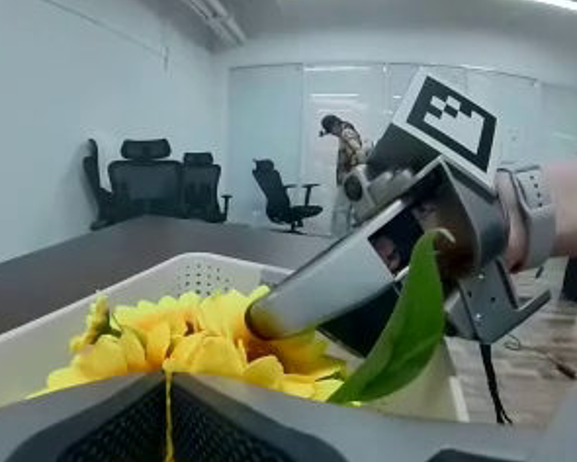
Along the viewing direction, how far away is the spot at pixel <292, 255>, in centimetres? 80.4 cm
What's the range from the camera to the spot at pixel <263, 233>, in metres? 0.977 m
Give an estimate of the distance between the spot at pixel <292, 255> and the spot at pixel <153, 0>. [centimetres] 296.1 cm
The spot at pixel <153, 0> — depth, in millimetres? 2208 mm
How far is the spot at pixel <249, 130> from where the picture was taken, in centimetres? 391.5 cm
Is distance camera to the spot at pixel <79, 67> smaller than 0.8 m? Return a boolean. False
